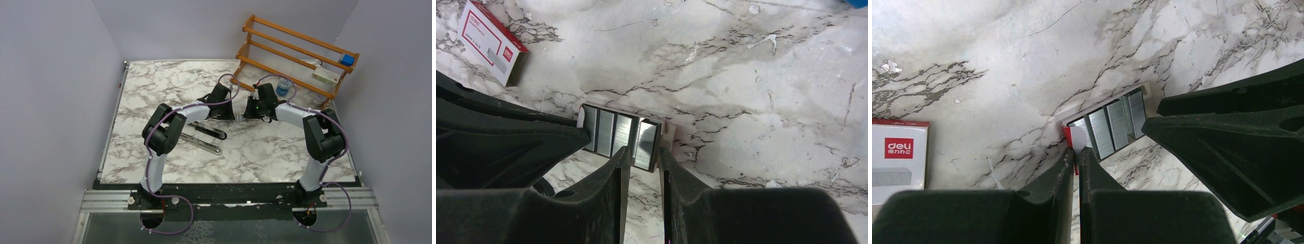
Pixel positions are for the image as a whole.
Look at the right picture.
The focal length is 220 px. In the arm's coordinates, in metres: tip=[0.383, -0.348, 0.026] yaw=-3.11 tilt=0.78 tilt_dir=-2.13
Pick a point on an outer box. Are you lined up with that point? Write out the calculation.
Outer box: pixel (897, 158)
Going straight down, the gripper lands at: (1073, 148)
Offset right in the picture ≈ -0.094 m
Offset up in the picture ≈ 0.016 m (measured in the arm's xy plane; from this camera angle, the point appears below the landing spot)
Picture right, in the arm's axes = (cos(yaw), sin(yaw)) = (cos(-3.11), sin(-3.11)) = (-1.000, -0.032)
Picture up, in the arm's axes = (-sin(yaw), cos(yaw)) = (0.032, -1.000)
Move = offset right × picture right + offset up × picture up = -0.094 × (-1.000, -0.032) + 0.016 × (0.032, -1.000) = (0.095, -0.013) m
Target = tip + move = (0.383, -0.348) + (0.095, -0.013) = (0.478, -0.361) m
Length of the move = √(0.095² + (-0.013)²) = 0.096 m
Lined up (within 0.02 m)? 0.096 ≥ 0.02, so no
